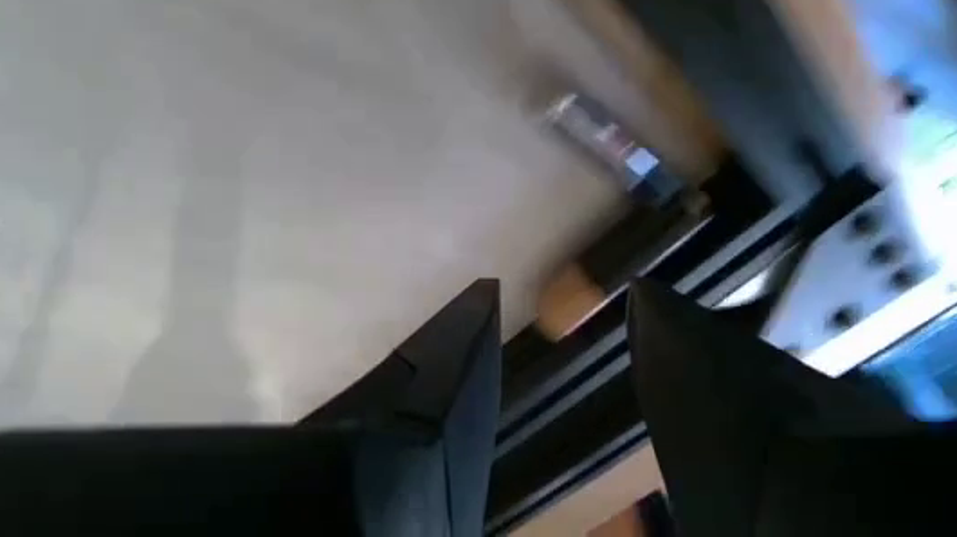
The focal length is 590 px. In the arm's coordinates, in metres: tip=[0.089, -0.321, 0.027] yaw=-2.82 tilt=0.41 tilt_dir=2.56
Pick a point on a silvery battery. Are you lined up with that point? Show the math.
Silvery battery: pixel (599, 136)
Going straight down, the gripper lands at: (520, 207)
Offset right in the image ≈ 0.017 m
Offset up in the image ≈ 0.019 m
Image right, in the arm's axes = (cos(yaw), sin(yaw)) = (cos(-2.82), sin(-2.82)) = (-0.949, -0.316)
Image up, in the arm's axes = (-sin(yaw), cos(yaw)) = (0.316, -0.949)
Move = offset right × image right + offset up × image up = 0.017 × (-0.949, -0.316) + 0.019 × (0.316, -0.949) = (-0.010, -0.023) m
Target = tip + move = (0.089, -0.321) + (-0.010, -0.023) = (0.079, -0.344) m
Length of the move = √((-0.010)² + (-0.023)²) = 0.025 m
Lined up (within 0.02 m)? 0.025 ≥ 0.02, so no
